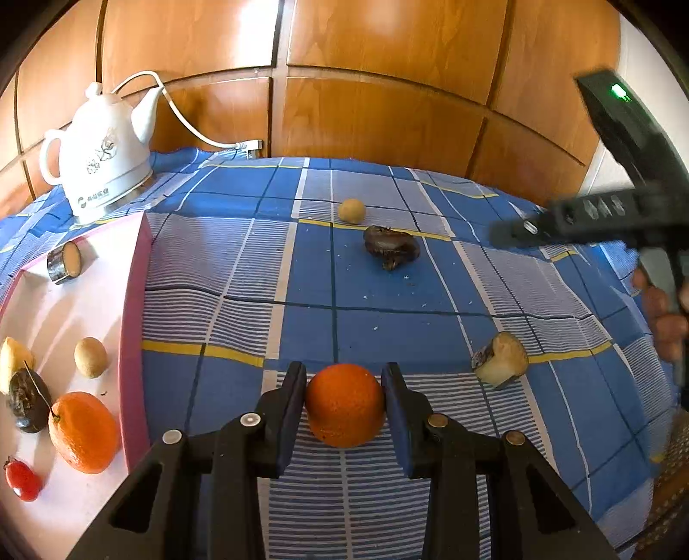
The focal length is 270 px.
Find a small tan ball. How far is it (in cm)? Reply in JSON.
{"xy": [352, 211], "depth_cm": 25.0}
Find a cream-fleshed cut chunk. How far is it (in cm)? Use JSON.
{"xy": [501, 360], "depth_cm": 13.8}
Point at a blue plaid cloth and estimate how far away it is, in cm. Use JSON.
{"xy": [379, 297], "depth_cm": 19.4}
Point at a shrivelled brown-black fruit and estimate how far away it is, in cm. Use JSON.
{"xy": [391, 247], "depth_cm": 19.9}
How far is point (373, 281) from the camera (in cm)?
20.5
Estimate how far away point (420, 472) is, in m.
0.059
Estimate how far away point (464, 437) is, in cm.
6.3
